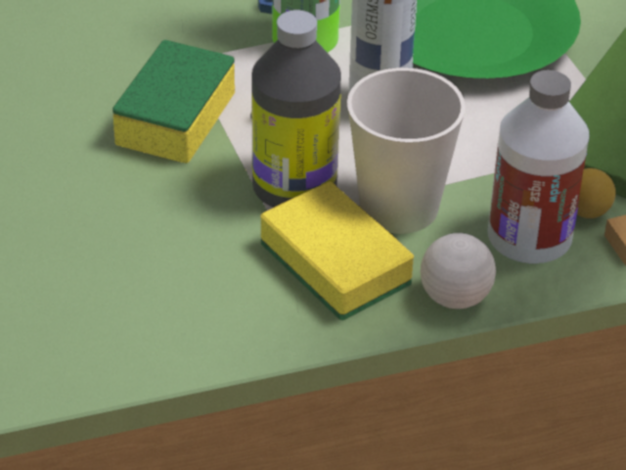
**Question:** Tell me whether the spot at (215, 447) is closer to the camera than the bottle at (538, 173).
(A) Yes
(B) No
**Answer:** B

**Question:** How far into the scene is the spot at (623, 75), counting from the camera?
(A) 2.20 meters
(B) 1.51 meters
**Answer:** B

**Question:** Depth of the cup at (403, 166) from the viewer?
(A) 1.32 meters
(B) 5.38 meters
(C) 2.67 meters
**Answer:** A

**Question:** From the camera's point of view, is the spot at (362, 437) or the spot at (501, 263) farther away?
(A) the spot at (501, 263)
(B) the spot at (362, 437)
**Answer:** B

**Question:** Find the distance between the ball at (595, 194) and the camera.
(A) 1.37 meters
(B) 0.77 meters
(C) 2.45 meters
(D) 4.38 meters
**Answer:** A

**Question:** How far does the spot at (175, 119) lie from the point of view of this shot?
(A) 0.90 meters
(B) 1.42 meters
**Answer:** B

**Question:** distance from camera to the spot at (208, 164)?
(A) 1.44 meters
(B) 0.76 meters
**Answer:** A

